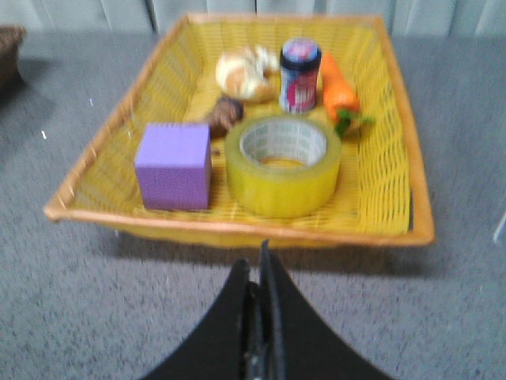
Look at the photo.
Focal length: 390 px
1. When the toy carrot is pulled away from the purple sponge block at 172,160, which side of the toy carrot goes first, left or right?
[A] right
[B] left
A
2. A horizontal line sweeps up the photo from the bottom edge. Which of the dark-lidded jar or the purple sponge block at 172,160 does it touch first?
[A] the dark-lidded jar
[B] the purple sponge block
B
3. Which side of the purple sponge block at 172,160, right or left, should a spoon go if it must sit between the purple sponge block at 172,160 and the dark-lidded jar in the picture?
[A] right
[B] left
A
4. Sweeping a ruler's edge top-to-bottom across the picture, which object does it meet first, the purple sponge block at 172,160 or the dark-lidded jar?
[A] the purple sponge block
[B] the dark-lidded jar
B
